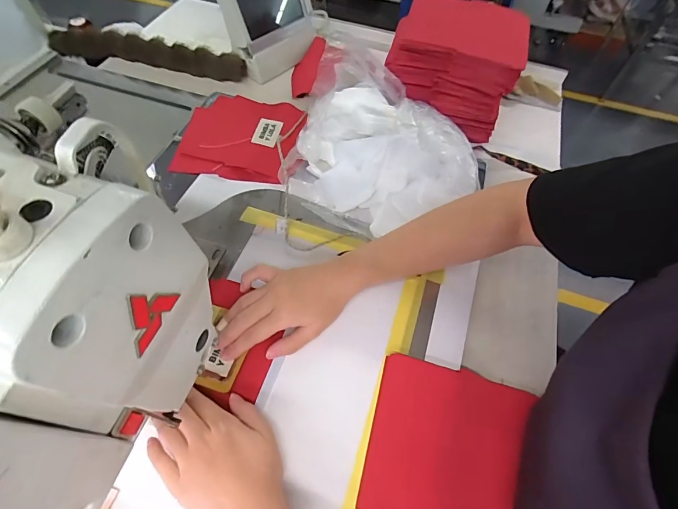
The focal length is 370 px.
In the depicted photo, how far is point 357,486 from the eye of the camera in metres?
0.330

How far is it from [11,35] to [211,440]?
2.869 ft

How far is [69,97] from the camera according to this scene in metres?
0.504

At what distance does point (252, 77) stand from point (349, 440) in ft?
1.941

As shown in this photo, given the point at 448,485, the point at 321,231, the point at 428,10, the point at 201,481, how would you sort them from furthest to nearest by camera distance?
the point at 428,10, the point at 321,231, the point at 448,485, the point at 201,481

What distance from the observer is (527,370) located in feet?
1.348

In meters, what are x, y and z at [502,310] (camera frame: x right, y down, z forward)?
(0.202, 0.070, 0.454)

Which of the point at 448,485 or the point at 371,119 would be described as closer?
the point at 448,485

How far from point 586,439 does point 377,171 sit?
1.143 ft

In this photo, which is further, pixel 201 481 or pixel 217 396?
pixel 217 396

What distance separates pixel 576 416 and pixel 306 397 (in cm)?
23.3

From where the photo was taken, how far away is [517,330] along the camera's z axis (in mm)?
441

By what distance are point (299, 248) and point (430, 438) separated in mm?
249

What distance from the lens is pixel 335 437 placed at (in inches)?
13.95

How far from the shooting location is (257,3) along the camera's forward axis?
72.1cm

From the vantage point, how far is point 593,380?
0.282 metres

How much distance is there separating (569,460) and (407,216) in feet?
0.990

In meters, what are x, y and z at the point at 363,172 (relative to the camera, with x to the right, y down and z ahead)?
(0.032, -0.108, 0.485)

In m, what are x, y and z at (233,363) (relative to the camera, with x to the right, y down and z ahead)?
(-0.108, 0.111, 0.374)

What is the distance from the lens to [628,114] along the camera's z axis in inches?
88.00

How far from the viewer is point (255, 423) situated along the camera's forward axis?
33.8 cm

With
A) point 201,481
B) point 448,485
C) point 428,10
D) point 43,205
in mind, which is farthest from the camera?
point 428,10

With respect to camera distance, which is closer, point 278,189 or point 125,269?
point 125,269
